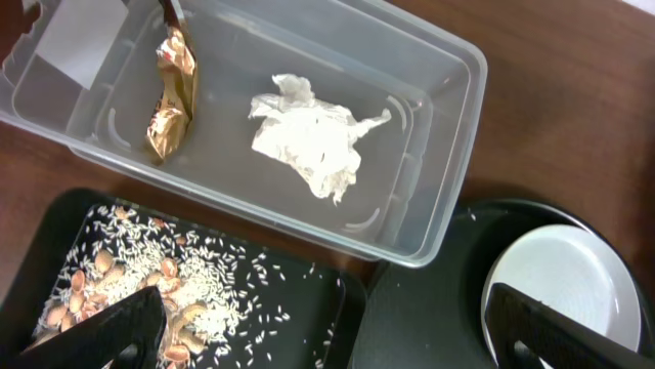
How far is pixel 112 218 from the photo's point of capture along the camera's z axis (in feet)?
0.991

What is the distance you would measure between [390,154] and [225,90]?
18.2cm

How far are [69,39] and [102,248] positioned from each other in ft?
0.572

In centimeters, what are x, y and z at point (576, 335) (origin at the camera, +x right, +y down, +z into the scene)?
(4.9, 2.9, 6.4)

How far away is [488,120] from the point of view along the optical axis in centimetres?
38.9

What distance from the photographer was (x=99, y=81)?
303 mm

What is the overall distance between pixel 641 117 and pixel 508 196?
0.233 meters

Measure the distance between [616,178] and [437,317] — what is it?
0.294 meters

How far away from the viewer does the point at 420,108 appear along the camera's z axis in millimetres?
364

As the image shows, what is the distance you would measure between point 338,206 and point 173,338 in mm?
193

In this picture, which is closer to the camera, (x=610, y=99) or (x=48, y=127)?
(x=48, y=127)

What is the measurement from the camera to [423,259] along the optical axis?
0.241 metres

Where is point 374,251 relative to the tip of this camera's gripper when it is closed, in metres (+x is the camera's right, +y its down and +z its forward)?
(0.034, 0.014, 0.144)

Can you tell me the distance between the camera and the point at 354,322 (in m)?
0.319

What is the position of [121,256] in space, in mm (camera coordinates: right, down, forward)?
(-188, 65, 299)

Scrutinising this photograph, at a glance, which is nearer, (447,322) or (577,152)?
(447,322)

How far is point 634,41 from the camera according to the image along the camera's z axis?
44.5 centimetres

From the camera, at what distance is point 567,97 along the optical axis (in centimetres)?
41.4

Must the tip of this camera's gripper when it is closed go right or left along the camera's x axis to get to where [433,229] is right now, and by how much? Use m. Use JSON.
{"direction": "right", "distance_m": 0.081}

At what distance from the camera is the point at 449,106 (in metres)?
0.311

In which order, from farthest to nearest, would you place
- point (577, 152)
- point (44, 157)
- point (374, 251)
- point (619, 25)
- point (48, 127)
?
point (619, 25) > point (577, 152) > point (44, 157) > point (48, 127) > point (374, 251)

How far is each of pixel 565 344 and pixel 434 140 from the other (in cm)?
27.6

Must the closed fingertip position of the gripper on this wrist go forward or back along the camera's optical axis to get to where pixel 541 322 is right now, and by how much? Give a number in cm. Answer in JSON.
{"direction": "back", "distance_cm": 2.3}

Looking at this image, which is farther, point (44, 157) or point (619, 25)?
point (619, 25)

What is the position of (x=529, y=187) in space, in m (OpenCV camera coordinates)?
(0.236, 0.002, 0.387)

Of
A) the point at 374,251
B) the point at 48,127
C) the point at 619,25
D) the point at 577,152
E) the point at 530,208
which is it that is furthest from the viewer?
the point at 619,25

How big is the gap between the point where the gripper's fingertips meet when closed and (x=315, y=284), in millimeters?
241
